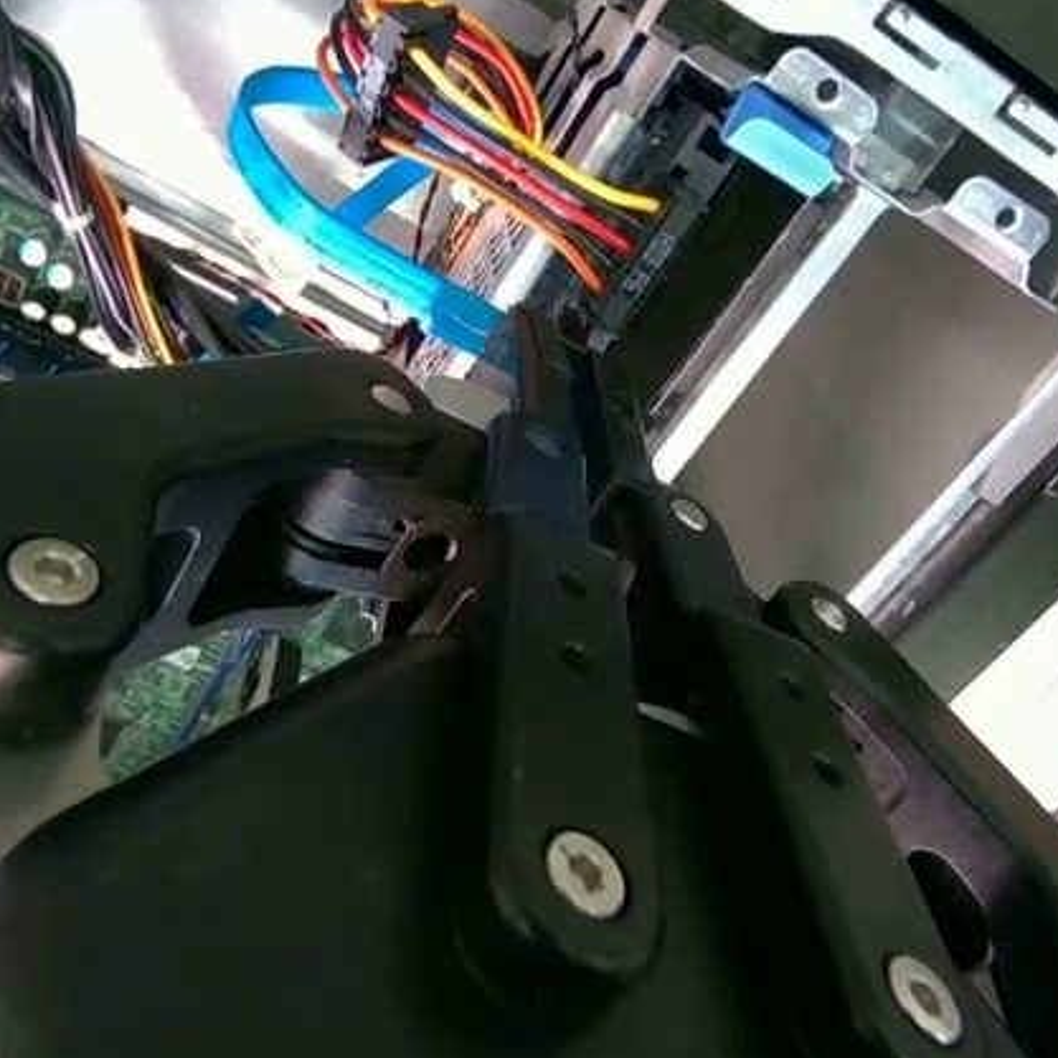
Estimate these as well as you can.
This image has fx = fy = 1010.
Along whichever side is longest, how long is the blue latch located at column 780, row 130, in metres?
It measures roughly 0.02 m.
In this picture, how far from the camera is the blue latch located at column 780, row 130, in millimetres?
Looks like 142 mm.
